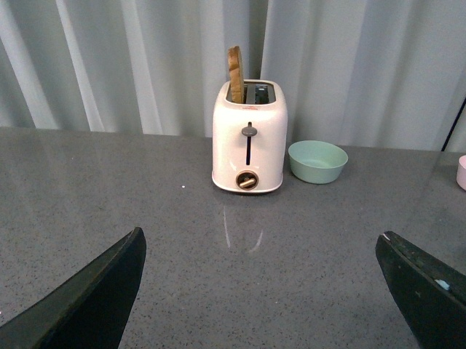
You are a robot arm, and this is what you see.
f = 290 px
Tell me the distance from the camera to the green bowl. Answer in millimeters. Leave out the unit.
656
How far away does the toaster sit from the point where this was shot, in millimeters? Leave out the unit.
443
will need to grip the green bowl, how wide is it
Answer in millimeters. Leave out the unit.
116
